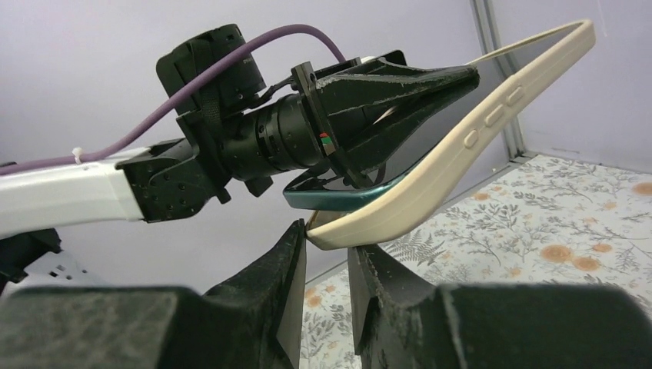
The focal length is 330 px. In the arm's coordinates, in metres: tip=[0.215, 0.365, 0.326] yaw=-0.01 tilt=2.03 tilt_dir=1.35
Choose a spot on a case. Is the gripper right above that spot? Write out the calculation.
Case: at (461, 147)
Going straight down, the gripper lands at: (327, 229)
Gap right in the picture ≈ 0.058 m
Gap up in the picture ≈ -0.024 m, ignoring height (the point only appears above the landing spot because of the viewpoint)
Picture right, in the arm's axes = (cos(yaw), sin(yaw)) = (cos(-0.01), sin(-0.01)) = (1.000, -0.010)
Picture up, in the arm's axes = (-sin(yaw), cos(yaw)) = (0.010, 1.000)
Move = gap right · picture right + gap up · picture up = 0.058 · (1.000, -0.010) + (-0.024) · (0.010, 1.000) = (0.058, -0.025) m
Target = tip + move = (0.215, 0.365) + (0.058, -0.025) = (0.273, 0.340) m
Distance to move = √(0.058² + (-0.025)²) = 0.063 m
Lined up (within 0.02 m)? 0.063 ≥ 0.02, so no
